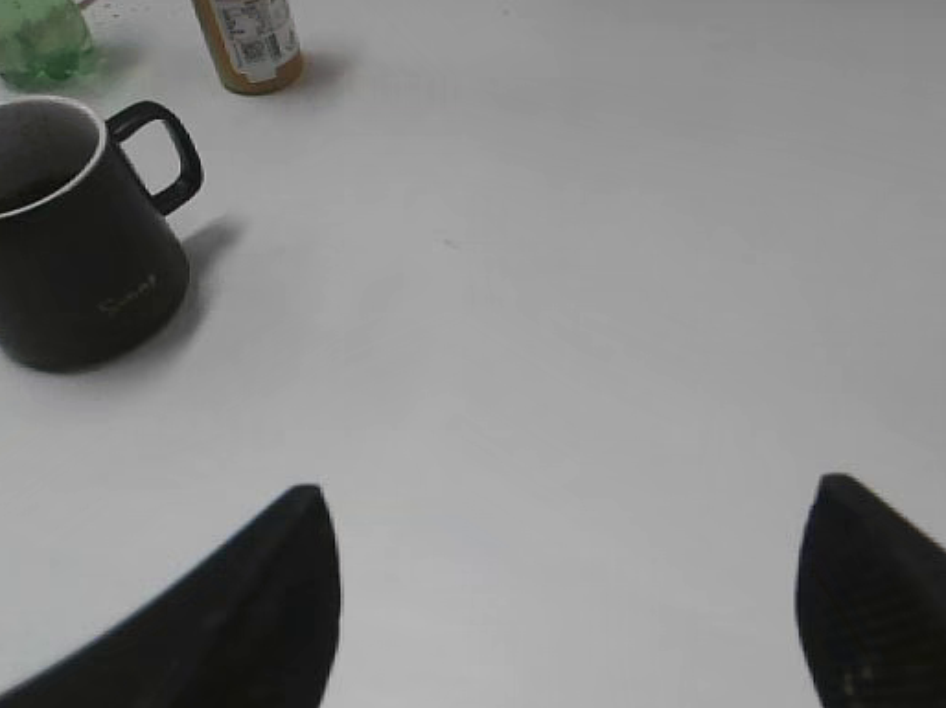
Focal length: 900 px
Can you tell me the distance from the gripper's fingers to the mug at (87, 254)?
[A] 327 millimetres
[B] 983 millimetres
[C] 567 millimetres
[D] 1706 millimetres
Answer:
A
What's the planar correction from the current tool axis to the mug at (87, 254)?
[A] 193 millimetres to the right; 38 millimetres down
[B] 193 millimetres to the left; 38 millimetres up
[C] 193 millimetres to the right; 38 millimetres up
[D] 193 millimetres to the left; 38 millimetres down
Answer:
D
